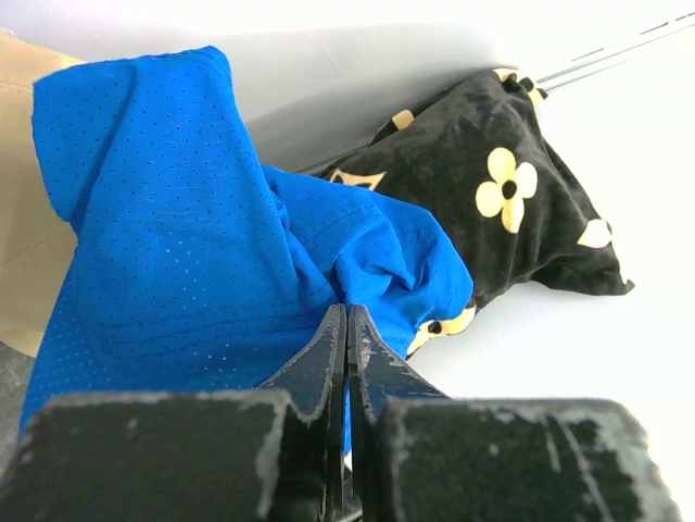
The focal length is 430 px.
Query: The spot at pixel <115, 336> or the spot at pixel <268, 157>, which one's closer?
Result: spot at pixel <115, 336>
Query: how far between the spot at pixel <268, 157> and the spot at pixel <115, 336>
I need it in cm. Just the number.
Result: 74.4
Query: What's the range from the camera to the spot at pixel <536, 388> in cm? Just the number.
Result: 66.4
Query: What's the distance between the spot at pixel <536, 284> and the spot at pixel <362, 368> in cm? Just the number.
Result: 68.3
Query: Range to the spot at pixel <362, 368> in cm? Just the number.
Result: 9.0
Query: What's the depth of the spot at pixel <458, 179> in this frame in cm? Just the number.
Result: 58.4
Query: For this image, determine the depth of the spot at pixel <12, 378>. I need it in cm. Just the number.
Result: 40.6
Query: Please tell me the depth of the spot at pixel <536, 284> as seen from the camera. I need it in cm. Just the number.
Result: 70.2
